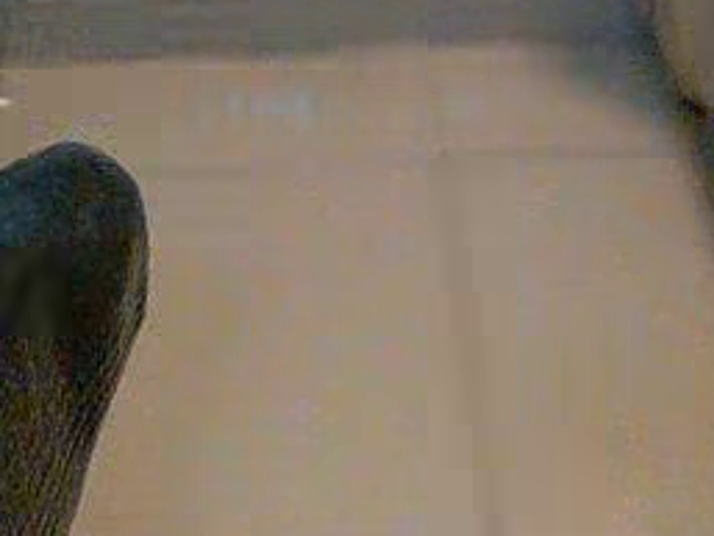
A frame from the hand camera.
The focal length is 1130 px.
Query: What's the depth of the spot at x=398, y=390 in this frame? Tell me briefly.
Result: Somewhere near 86.8 cm.
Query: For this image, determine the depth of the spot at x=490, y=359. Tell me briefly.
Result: 87.9 cm.
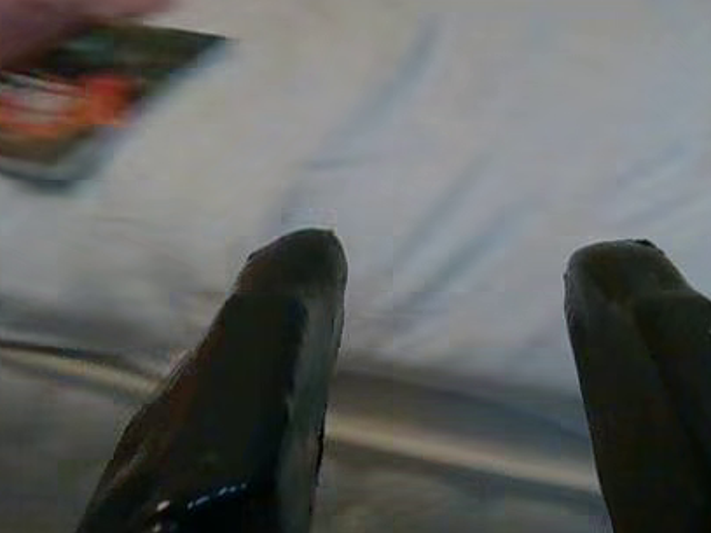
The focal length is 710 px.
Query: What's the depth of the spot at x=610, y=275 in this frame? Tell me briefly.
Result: Somewhere near 8.5 cm.
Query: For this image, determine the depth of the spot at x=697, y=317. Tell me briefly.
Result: 7.2 cm.
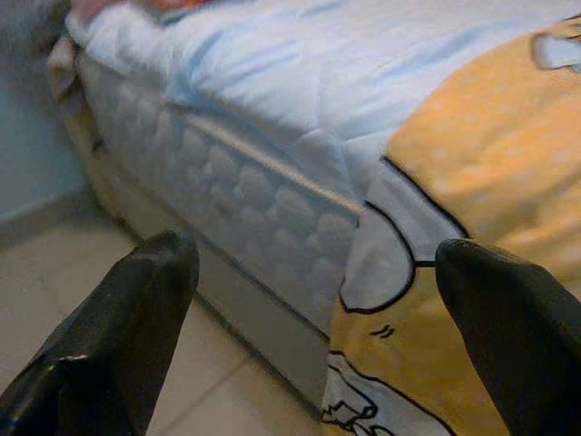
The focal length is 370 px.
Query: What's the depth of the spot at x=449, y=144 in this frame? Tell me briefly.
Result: Somewhere near 31.7 cm.
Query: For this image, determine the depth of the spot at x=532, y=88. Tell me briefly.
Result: 34.6 cm.
